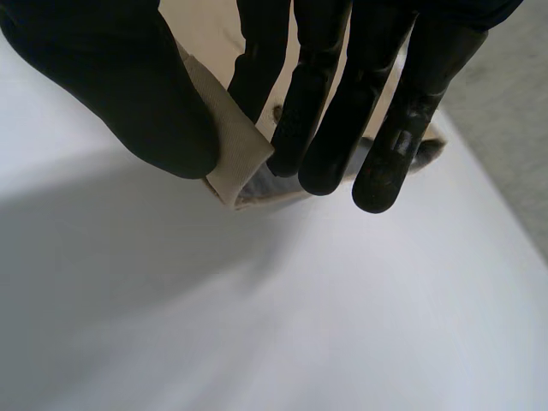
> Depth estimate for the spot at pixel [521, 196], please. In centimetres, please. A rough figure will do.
About 56cm
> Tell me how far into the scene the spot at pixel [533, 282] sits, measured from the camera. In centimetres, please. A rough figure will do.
About 53cm
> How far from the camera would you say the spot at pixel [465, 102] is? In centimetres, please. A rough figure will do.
About 57cm
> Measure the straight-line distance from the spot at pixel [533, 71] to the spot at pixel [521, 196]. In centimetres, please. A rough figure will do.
About 20cm
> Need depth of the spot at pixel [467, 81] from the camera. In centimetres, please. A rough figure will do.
About 56cm
